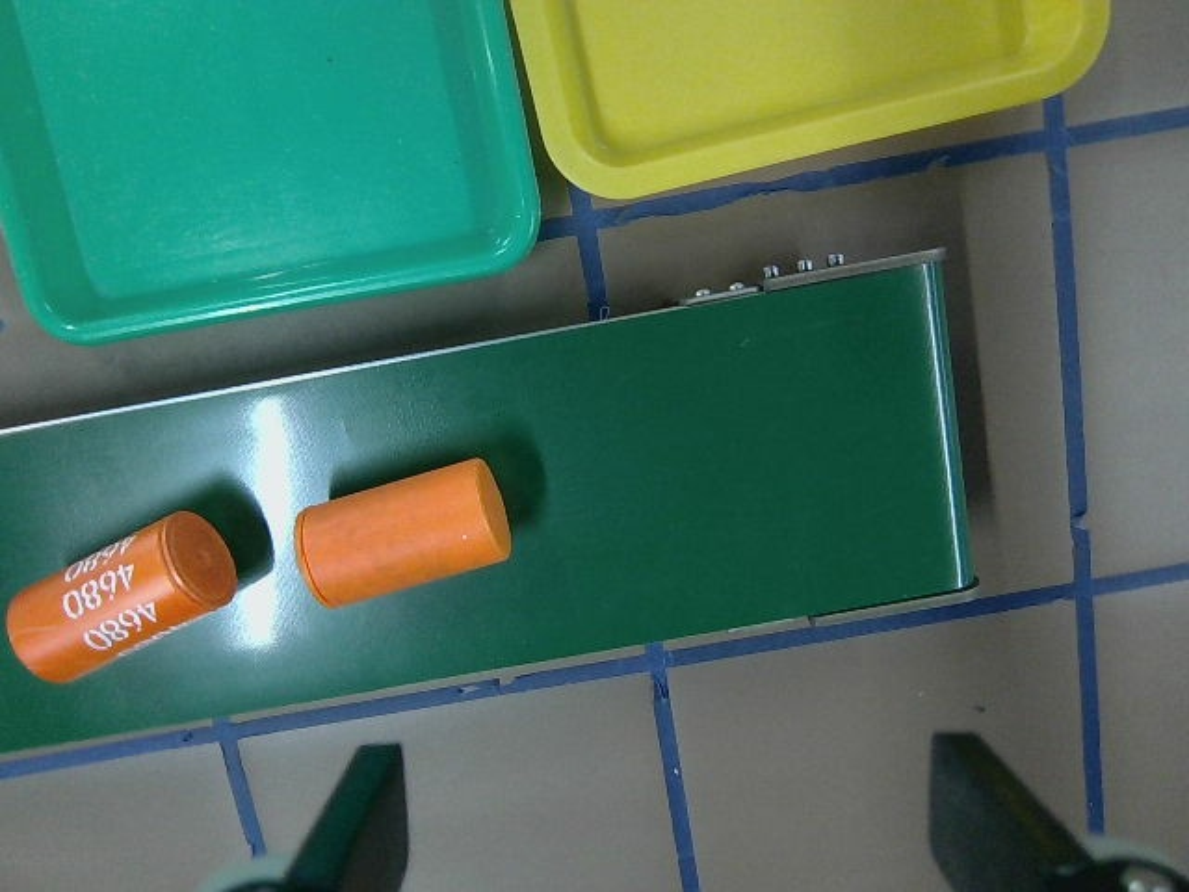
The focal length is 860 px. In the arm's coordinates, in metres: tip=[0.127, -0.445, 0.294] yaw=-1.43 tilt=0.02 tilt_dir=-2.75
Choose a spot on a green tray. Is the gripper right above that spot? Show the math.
Green tray: at (729, 463)
Going straight down, the gripper lands at: (623, 508)
Error right in the image ≈ 0.047 m
Error up in the image ≈ 0.020 m
Image right, in the arm's axes = (cos(yaw), sin(yaw)) = (cos(-1.43), sin(-1.43)) = (0.140, -0.990)
Image up, in the arm's axes = (-sin(yaw), cos(yaw)) = (0.990, 0.140)
Move = error right · image right + error up · image up = 0.047 · (0.140, -0.990) + 0.020 · (0.990, 0.140) = (0.026, -0.044) m
Goal = tip + move = (0.127, -0.445) + (0.026, -0.044) = (0.153, -0.489) m
Distance to move = √(0.026² + (-0.044)²) = 0.051 m
Lined up (within 0.02 m)? 0.051 ≥ 0.02, so no
